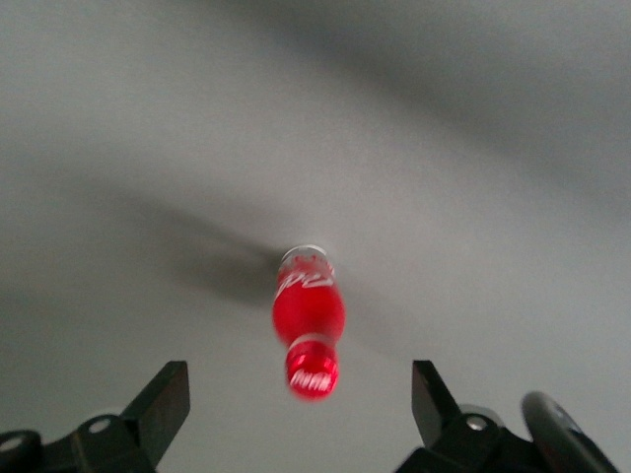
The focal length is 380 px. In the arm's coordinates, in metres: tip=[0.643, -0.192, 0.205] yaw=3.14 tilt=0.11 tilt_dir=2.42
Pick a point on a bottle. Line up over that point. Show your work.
Bottle: at (308, 312)
Where the gripper would land: (293, 289)
Gap right in the picture ≈ 0.008 m
Gap up in the picture ≈ -0.007 m
Picture right, in the arm's axes = (cos(yaw), sin(yaw)) = (cos(3.14), sin(3.14)) = (-1.000, 0.002)
Picture up, in the arm's axes = (-sin(yaw), cos(yaw)) = (-0.002, -1.000)
Move = gap right × picture right + gap up × picture up = 0.008 × (-1.000, 0.002) + (-0.007) × (-0.002, -1.000) = (-0.008, 0.007) m
Goal = tip + move = (0.643, -0.192) + (-0.008, 0.007) = (0.635, -0.185) m
Distance to move = √((-0.008)² + 0.007²) = 0.011 m
Lined up before the move (within 0.02 m)? 0.011 < 0.02, so yes
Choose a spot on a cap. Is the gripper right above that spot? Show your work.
Cap: at (312, 359)
Where the gripper would land: (293, 289)
Gap right in the picture ≈ 0.008 m
Gap up in the picture ≈ -0.012 m
Picture right, in the arm's axes = (cos(yaw), sin(yaw)) = (cos(3.14), sin(3.14)) = (-1.000, 0.002)
Picture up, in the arm's axes = (-sin(yaw), cos(yaw)) = (-0.002, -1.000)
Move = gap right × picture right + gap up × picture up = 0.008 × (-1.000, 0.002) + (-0.012) × (-0.002, -1.000) = (-0.008, 0.012) m
Goal = tip + move = (0.643, -0.192) + (-0.008, 0.012) = (0.635, -0.180) m
Distance to move = √((-0.008)² + 0.012²) = 0.014 m
Lined up (within 0.02 m)? 0.014 < 0.02, so yes
